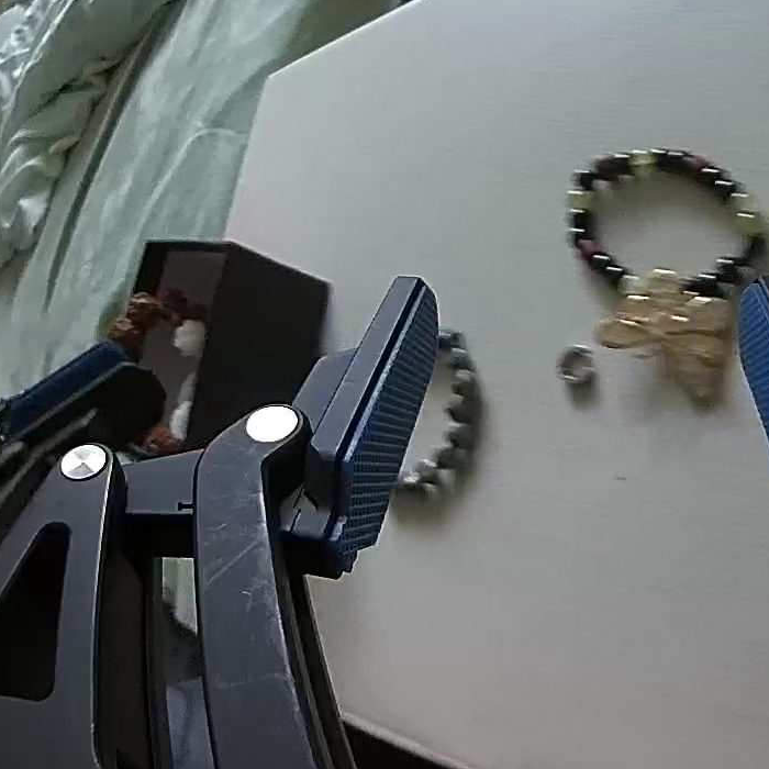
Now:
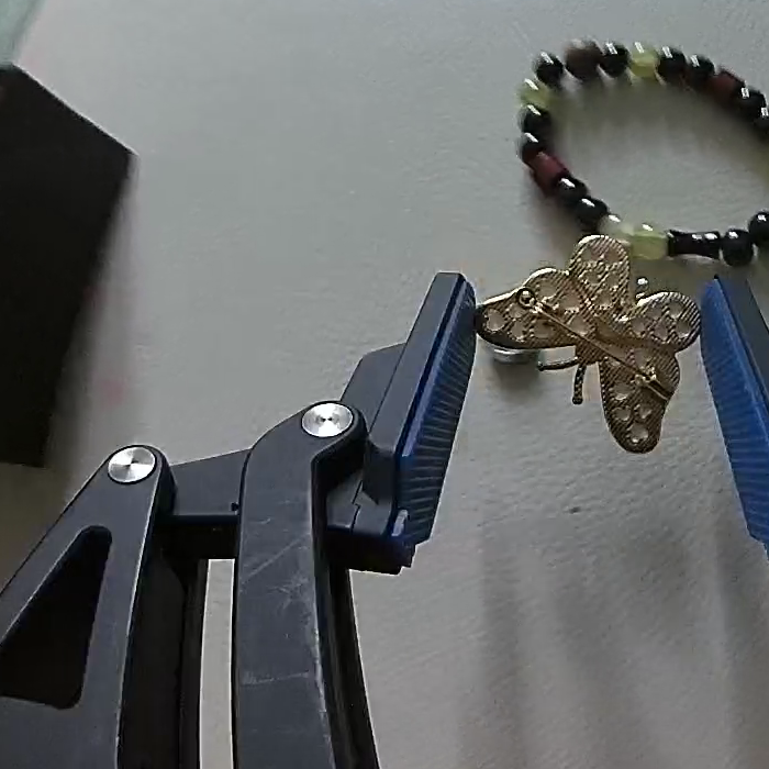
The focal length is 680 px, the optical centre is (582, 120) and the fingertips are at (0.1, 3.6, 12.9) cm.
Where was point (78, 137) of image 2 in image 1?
[283, 281]
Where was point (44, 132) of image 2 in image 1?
[255, 282]
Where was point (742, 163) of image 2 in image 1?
[716, 220]
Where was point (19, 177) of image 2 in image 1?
[243, 318]
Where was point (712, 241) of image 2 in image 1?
[703, 280]
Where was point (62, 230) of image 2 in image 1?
[284, 353]
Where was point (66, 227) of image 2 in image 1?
[287, 351]
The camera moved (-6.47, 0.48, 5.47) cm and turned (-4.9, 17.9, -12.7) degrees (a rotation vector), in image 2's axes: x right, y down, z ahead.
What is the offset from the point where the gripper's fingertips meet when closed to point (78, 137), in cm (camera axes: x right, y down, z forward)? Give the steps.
Match in image 1: (283, 281)
Lens distortion: too large to triangulate
Estimated depth ~ 16.6 cm
Right of the camera ~ -15.5 cm
Down from the camera ~ 0.5 cm
From the fingertips = (right, down, depth) - fingertips = (-15.5, 0.5, 16.6) - (0.1, 3.6, 12.9) = (-15.6, -3.1, 3.7) cm
Between the fingers? no
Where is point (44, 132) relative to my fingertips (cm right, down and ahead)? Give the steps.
Match in image 1: (255, 282)
Lens distortion: too large to triangulate
Estimated depth ~ 15.3 cm
Right of the camera ~ -15.8 cm
Down from the camera ~ 0.3 cm
From the fingertips = (right, down, depth) - fingertips = (-15.8, 0.3, 15.3) - (0.1, 3.6, 12.9) = (-15.9, -3.3, 2.4) cm
Between the fingers? no
